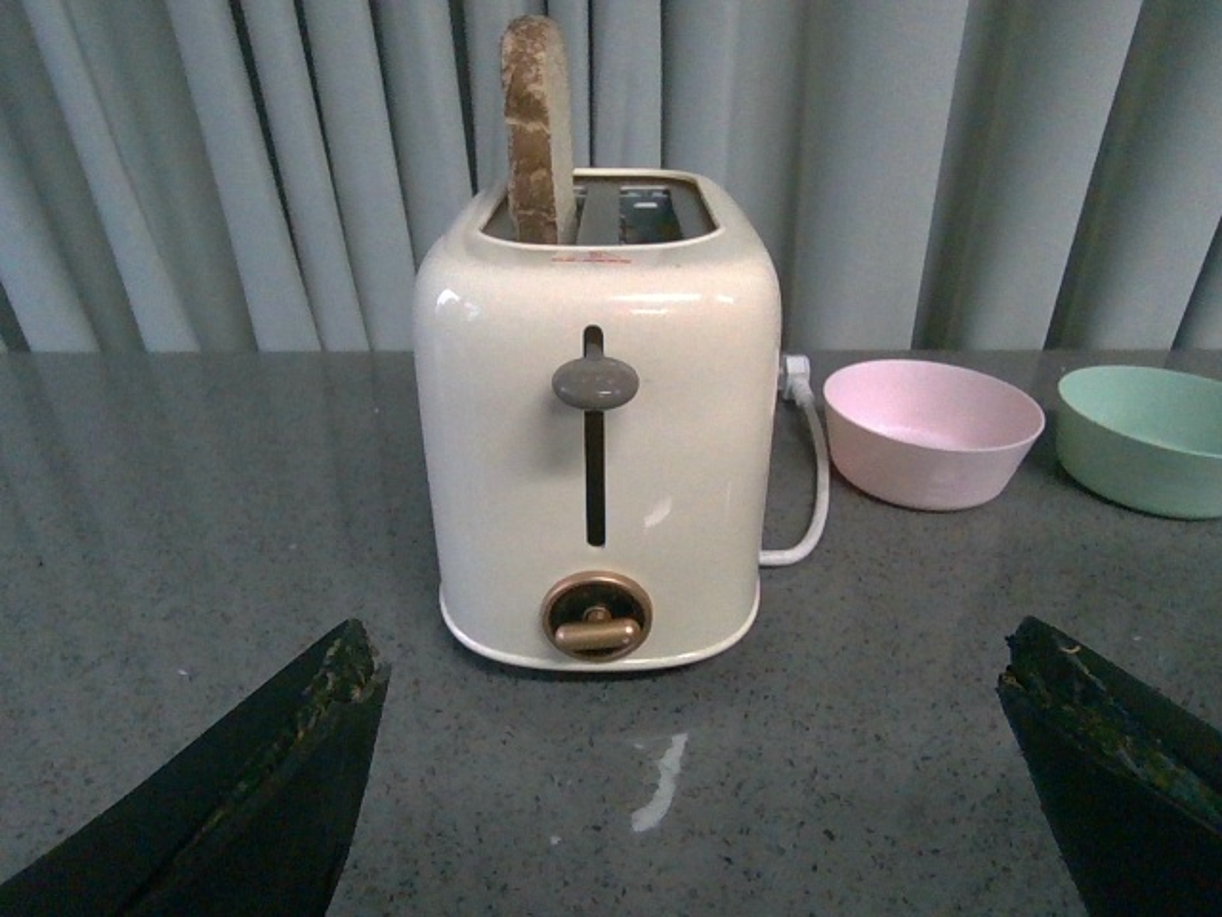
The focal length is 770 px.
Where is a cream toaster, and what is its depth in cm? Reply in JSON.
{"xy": [596, 373], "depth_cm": 20.8}
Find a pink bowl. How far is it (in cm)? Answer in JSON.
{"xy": [957, 419], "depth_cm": 46.9}
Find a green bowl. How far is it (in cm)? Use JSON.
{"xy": [1152, 472], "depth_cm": 39.2}
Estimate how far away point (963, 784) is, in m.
0.26
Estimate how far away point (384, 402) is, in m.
0.53
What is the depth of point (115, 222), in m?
0.56
